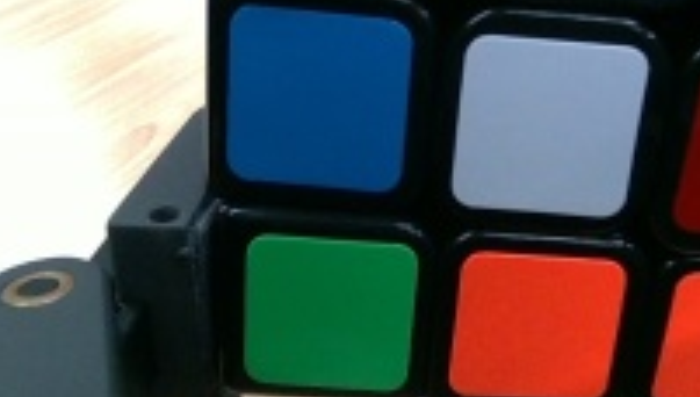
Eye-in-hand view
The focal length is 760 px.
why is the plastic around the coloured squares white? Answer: It isn't white, the plastic around the squares is black.
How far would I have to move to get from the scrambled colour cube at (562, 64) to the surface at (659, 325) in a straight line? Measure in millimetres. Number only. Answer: 30
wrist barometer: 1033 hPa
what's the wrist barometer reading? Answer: 1033 hPa
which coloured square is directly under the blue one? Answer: the green square
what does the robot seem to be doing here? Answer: handling a puzzle cube
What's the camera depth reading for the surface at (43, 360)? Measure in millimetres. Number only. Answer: 65
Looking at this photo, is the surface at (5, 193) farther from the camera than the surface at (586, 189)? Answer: Yes
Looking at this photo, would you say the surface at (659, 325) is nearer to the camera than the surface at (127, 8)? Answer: Yes
